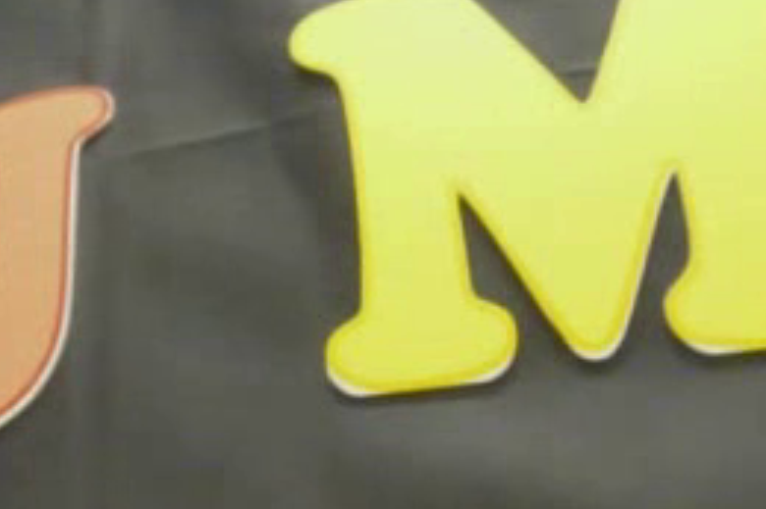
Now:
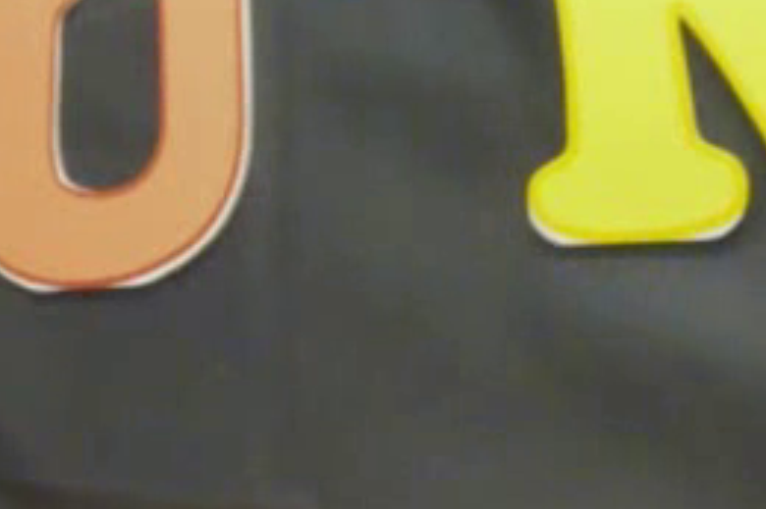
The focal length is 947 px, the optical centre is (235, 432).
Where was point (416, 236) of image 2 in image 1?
[226, 394]
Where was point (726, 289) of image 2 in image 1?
[502, 421]
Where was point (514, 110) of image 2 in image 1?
[315, 278]
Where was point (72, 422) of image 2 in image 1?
out of view
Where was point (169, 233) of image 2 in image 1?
out of view
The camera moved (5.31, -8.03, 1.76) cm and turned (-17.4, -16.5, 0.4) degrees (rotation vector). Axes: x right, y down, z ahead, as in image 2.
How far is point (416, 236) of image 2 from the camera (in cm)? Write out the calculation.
Same point in image 1: (226, 394)
Lens distortion: too large to triangulate
Estimated depth ≈ 54.2 cm
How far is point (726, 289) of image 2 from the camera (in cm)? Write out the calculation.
Same point in image 1: (502, 421)
Lens distortion: too large to triangulate
Estimated depth ≈ 44.3 cm
